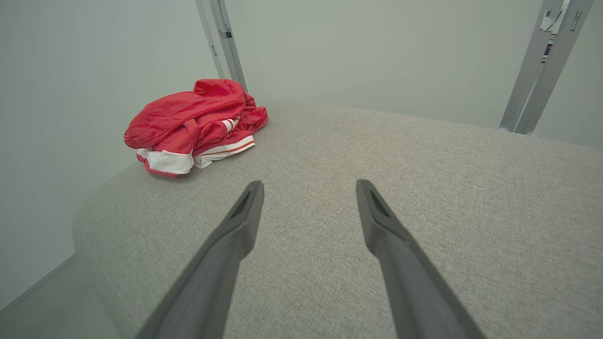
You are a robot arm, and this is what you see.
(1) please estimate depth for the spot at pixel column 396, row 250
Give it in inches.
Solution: 2.9 in
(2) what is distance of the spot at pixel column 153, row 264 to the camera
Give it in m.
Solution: 0.252 m
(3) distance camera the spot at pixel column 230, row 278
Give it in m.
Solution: 0.071 m
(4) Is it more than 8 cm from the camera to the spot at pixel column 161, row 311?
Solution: No
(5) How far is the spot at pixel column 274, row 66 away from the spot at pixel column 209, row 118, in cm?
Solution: 65.9 cm
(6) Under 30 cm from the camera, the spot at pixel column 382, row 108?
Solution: No
